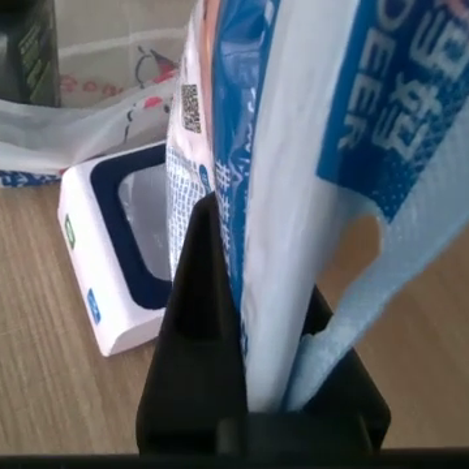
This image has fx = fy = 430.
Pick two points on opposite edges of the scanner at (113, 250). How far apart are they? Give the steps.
Actual span ≈ 10.1 cm
Endpoints: (110, 155), (118, 352)
Apparent span = √((118 - 110)² + (352 - 155)²) = 197 px
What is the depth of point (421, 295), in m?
0.29
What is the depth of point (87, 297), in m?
0.22
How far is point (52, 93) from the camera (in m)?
0.25
